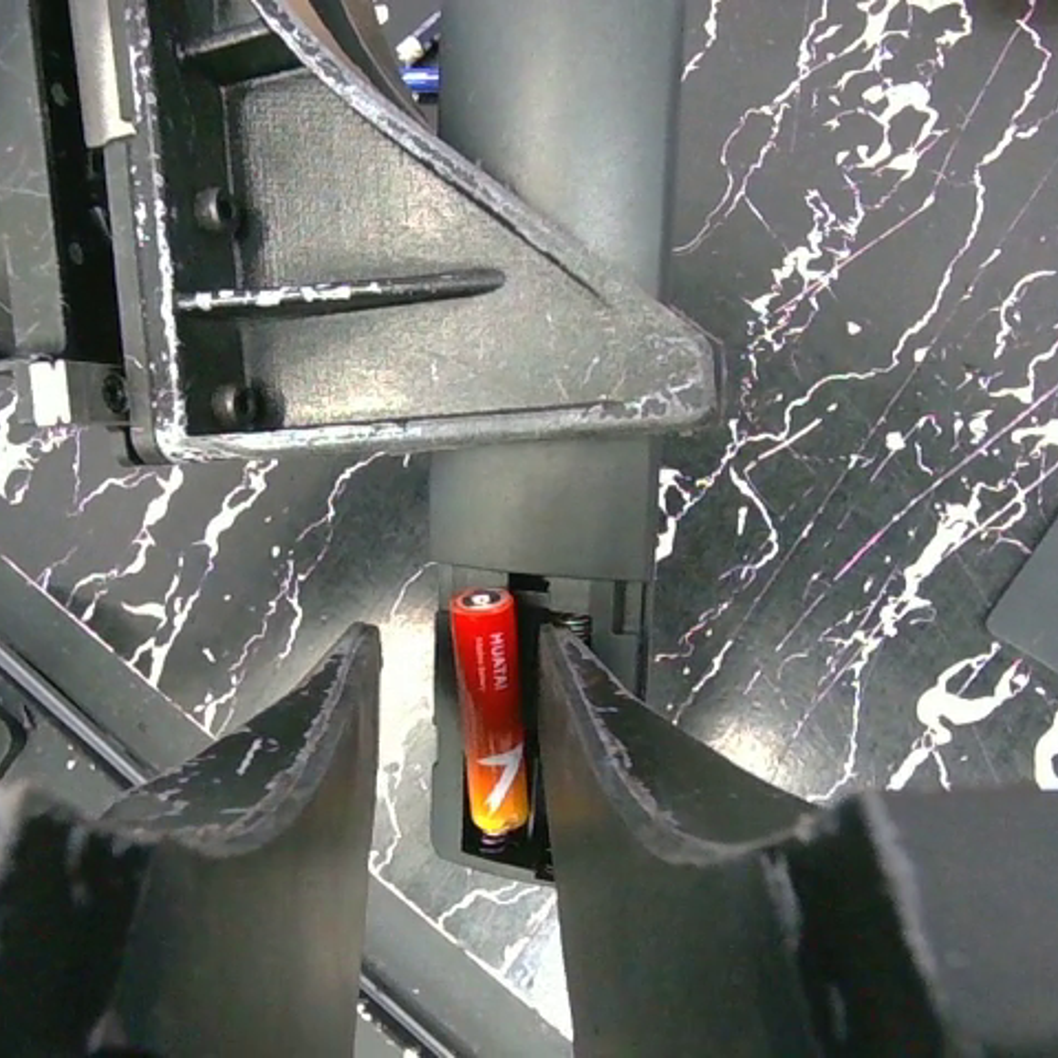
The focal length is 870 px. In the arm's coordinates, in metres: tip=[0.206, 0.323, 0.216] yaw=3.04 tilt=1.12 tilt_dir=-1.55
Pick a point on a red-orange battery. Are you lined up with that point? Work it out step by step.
Red-orange battery: at (481, 611)
Where the gripper would land if lowered vertically: (463, 650)
Error right in the image ≈ 0.007 m
Error up in the image ≈ 0.005 m
Image right, in the arm's axes = (cos(yaw), sin(yaw)) = (cos(3.04), sin(3.04)) = (-0.995, 0.101)
Image up, in the arm's axes = (-sin(yaw), cos(yaw)) = (-0.101, -0.995)
Move = error right × image right + error up × image up = 0.007 × (-0.995, 0.101) + 0.005 × (-0.101, -0.995) = (-0.007, -0.004) m
Goal = tip + move = (0.206, 0.323) + (-0.007, -0.004) = (0.199, 0.319) m
Length of the move = √((-0.007)² + (-0.004)²) = 0.008 m
Lined up (within 0.02 m)? 0.008 < 0.02, so yes
